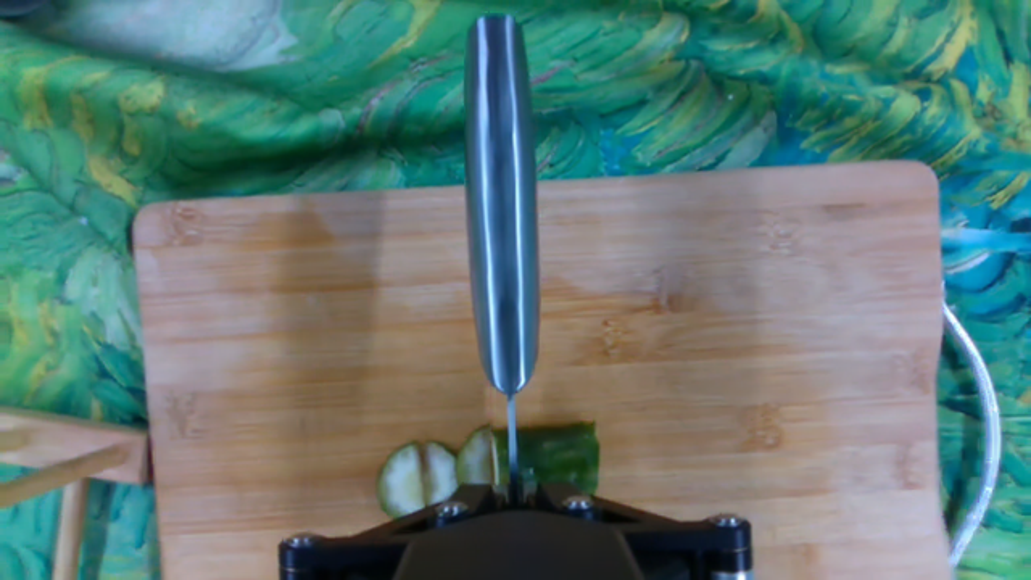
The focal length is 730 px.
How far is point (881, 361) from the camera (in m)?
0.304
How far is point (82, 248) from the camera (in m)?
0.319
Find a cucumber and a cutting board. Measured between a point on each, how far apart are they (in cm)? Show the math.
Cucumber: pixel (398, 488), depth ≈ 30.0 cm
Cutting board: pixel (743, 282), depth ≈ 30.3 cm
Gap across the image ≈ 16.6 cm
Depth gap = 30.3 - 30.0 = 0.3 cm
Straight-line distance = √(gap across the image² + depth gap²) = √(16.6² + 0.3²) = 16.6 cm
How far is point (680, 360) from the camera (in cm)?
30.4
